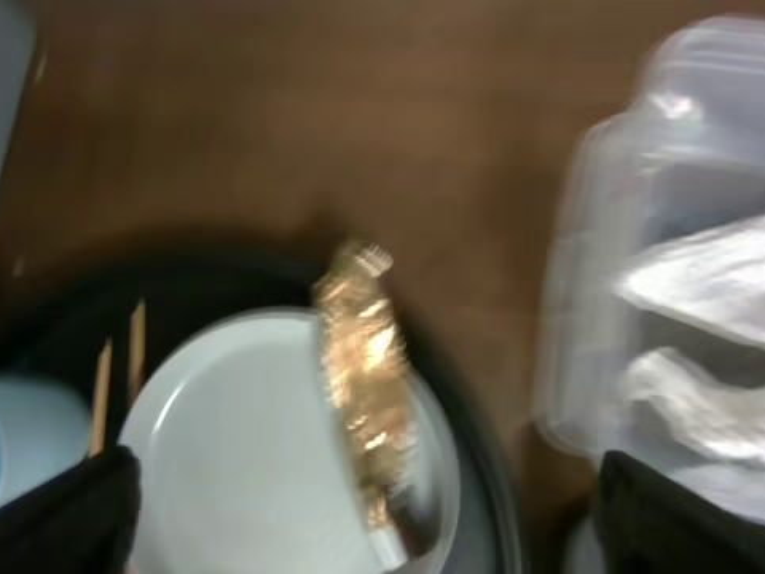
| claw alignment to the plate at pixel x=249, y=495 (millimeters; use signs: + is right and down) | (-67, +163) |
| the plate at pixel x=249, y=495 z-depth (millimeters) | 298 |
